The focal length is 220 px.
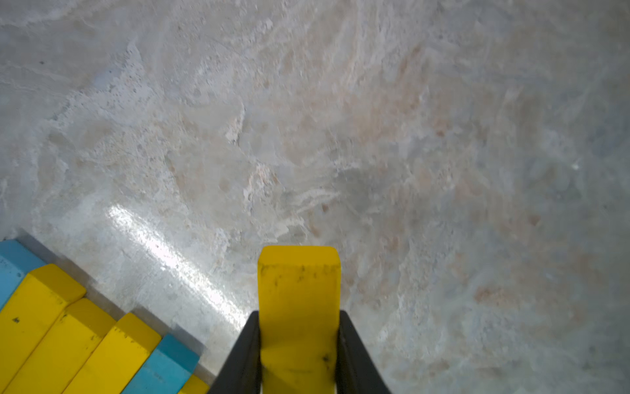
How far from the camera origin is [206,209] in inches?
6.03

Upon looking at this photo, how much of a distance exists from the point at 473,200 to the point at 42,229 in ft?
0.995

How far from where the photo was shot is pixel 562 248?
6.47 inches

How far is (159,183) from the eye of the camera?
0.151 metres

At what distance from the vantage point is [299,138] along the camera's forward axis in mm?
151

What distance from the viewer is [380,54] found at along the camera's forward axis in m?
0.148

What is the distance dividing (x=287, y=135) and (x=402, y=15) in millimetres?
107

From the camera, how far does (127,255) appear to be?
0.154 metres

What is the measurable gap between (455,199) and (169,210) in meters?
0.202

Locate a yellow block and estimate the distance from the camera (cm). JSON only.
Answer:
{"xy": [299, 279], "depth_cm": 8.0}

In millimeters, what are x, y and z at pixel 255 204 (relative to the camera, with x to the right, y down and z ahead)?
(-32, 5, 154)

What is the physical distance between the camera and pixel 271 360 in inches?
3.27

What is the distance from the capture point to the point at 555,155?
15.8cm

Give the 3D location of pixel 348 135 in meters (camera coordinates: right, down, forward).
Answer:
(0.032, -0.040, 0.152)

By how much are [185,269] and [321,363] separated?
116 mm
